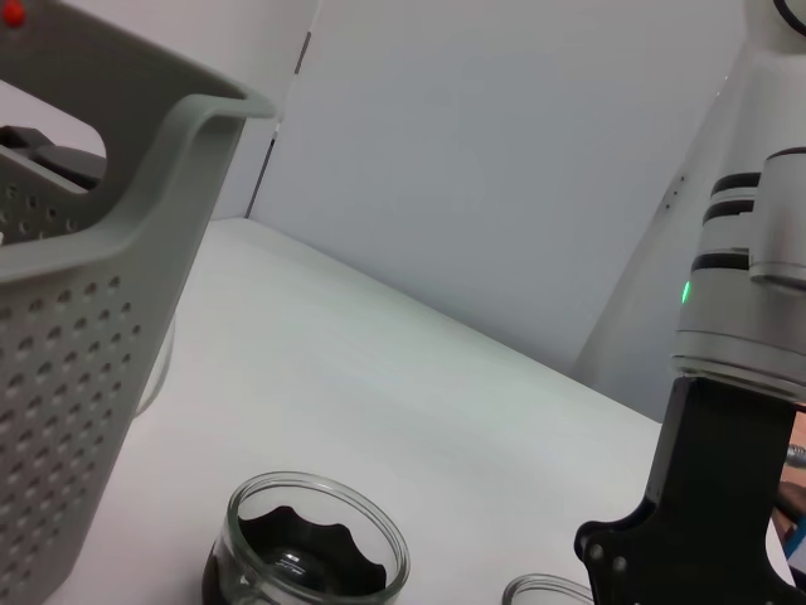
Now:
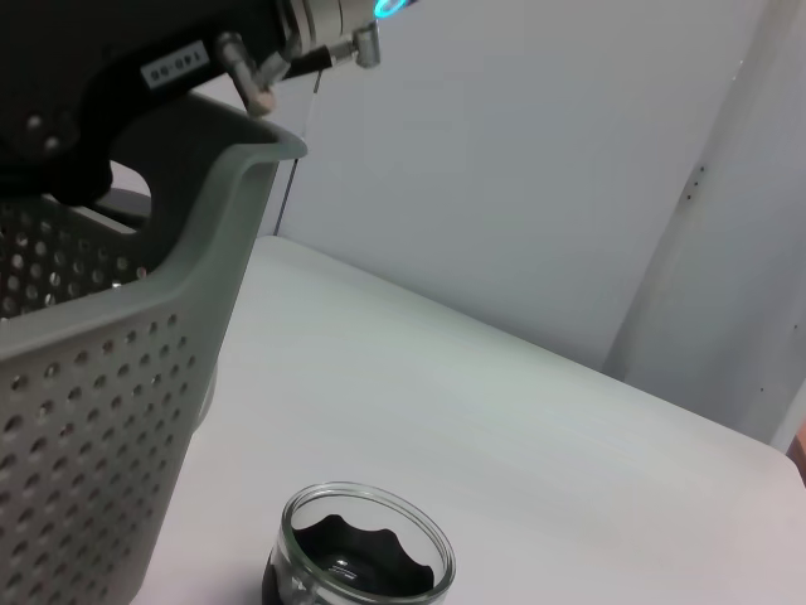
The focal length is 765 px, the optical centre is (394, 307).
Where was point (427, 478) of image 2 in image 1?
[386, 473]
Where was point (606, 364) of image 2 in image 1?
[574, 369]
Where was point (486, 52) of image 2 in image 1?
[473, 45]
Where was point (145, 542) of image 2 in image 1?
[77, 524]
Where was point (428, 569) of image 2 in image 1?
[381, 568]
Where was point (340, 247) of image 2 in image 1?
[313, 235]
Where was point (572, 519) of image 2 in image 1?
[532, 523]
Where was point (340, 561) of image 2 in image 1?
[289, 555]
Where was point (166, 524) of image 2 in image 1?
[106, 508]
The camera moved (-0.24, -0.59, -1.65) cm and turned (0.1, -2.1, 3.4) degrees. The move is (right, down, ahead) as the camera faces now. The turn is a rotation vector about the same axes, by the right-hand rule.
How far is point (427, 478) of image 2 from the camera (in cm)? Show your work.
In image 1: (386, 473)
Lens distortion: small
With the camera's turn undone = (386, 473) rotated by (-0.1, 2.1, -3.4) degrees = (424, 474)
Disparity in y = 474 − 478 = -4 px, too small to triangulate
Depth by eye ≈ 46.7 cm
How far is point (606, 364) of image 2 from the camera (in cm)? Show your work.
In image 1: (574, 369)
Lens distortion: small
With the camera's turn undone = (574, 369) rotated by (-0.1, 2.1, -3.4) degrees = (607, 359)
Disparity in y = 359 − 364 = -5 px, too small to triangulate
Depth by eye ≈ 81.3 cm
